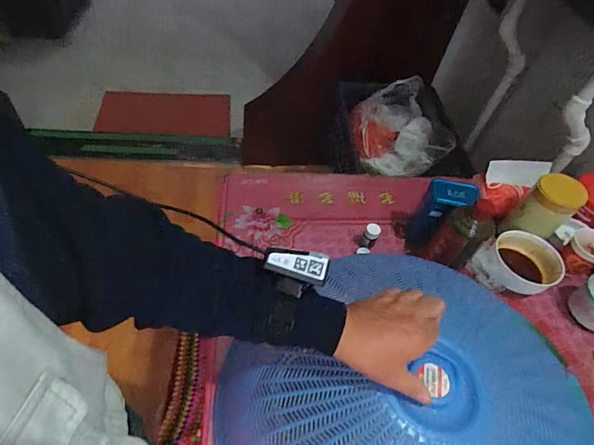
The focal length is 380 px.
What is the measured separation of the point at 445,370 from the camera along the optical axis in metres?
0.489

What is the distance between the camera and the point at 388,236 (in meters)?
0.824

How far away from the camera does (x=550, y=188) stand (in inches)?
29.67

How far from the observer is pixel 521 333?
56.8cm

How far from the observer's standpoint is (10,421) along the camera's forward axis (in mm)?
182

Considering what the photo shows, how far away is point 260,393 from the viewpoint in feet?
1.575

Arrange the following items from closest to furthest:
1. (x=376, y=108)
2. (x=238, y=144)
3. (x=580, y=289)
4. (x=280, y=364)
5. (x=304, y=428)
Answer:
(x=304, y=428)
(x=280, y=364)
(x=580, y=289)
(x=376, y=108)
(x=238, y=144)

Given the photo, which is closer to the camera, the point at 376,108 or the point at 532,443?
the point at 532,443

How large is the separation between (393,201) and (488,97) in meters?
0.665

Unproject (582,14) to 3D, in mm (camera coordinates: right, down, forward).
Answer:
(719, -529, 1041)

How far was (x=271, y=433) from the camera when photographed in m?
0.453

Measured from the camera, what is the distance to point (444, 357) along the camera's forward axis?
50.1 cm

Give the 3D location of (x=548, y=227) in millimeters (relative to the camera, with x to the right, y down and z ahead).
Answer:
(479, 11, 783)

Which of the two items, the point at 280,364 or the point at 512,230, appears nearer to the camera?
the point at 280,364

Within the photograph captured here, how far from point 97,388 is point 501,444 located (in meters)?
0.434

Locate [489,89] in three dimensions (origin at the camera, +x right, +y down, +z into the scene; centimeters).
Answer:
(61.5, -43.2, 130.0)

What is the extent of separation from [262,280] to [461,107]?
122.2 cm

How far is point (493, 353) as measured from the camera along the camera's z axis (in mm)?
524

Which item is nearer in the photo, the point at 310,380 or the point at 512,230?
the point at 310,380

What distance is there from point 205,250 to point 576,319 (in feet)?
2.369

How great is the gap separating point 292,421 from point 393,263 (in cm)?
29.3

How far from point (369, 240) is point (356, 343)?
0.399 metres

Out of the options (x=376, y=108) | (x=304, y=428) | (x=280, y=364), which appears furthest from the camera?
(x=376, y=108)
